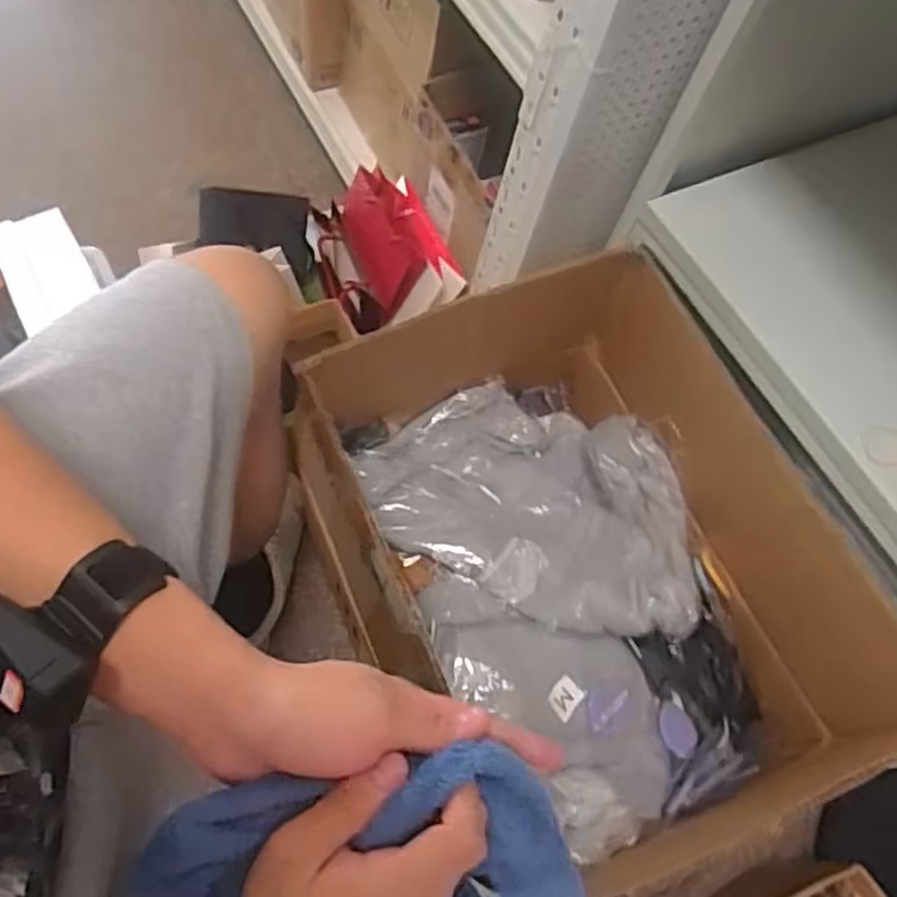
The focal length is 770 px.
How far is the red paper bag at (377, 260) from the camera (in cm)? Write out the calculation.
Endpoints: (358, 168), (433, 309)
Physical size ≈ 23.3 cm
Size in the image = √((433 - 358)² + (309 - 168)²) = 160 px
Depth = focal length · physical size / size in the image = 770 · 23.3 / 160 = 112.1 cm
